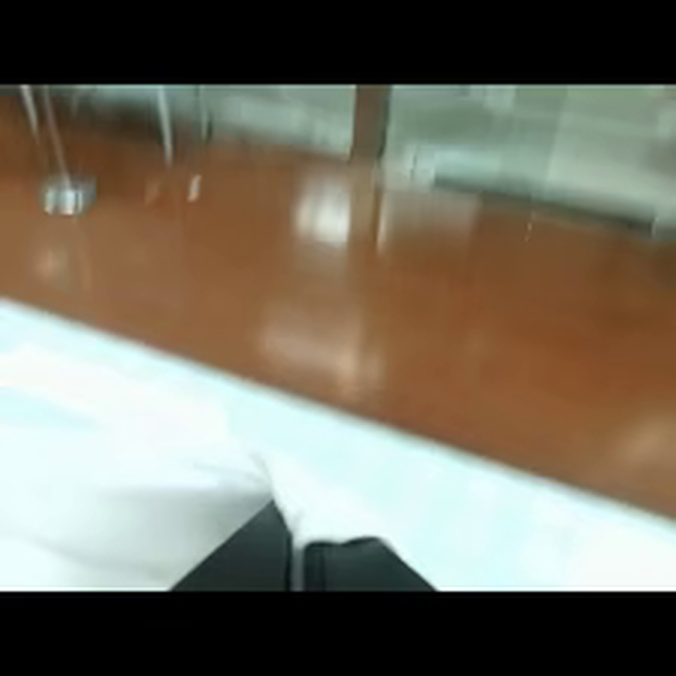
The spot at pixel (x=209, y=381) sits 97.4 centimeters from the camera.
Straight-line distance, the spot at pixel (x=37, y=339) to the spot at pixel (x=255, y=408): 35.6 centimeters.
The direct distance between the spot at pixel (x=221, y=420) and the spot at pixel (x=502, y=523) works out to 37.6 centimeters.
